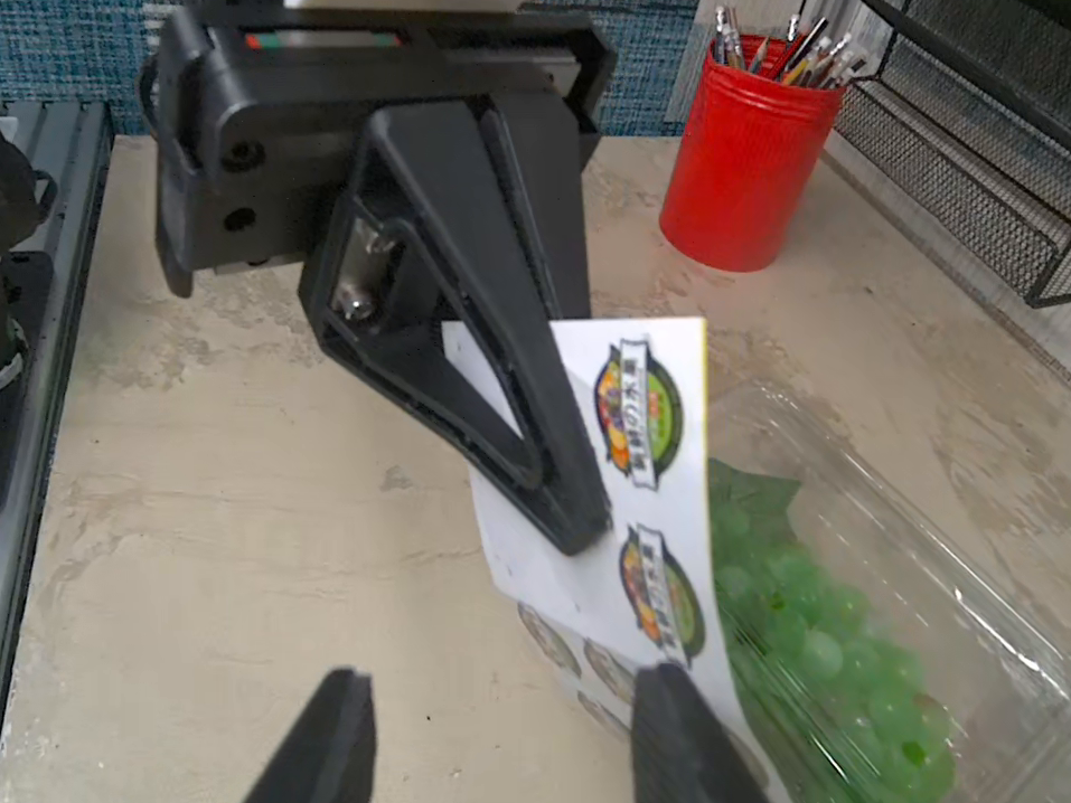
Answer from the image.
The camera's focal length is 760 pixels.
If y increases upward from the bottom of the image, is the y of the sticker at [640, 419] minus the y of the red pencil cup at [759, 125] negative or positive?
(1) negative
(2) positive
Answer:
(1) negative
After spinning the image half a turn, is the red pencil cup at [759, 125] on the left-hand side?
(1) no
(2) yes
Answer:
(2) yes
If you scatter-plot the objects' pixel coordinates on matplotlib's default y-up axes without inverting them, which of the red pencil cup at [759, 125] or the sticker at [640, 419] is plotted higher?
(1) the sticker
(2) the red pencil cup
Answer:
(1) the sticker
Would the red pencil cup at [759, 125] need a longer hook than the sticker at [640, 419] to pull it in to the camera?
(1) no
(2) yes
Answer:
(2) yes
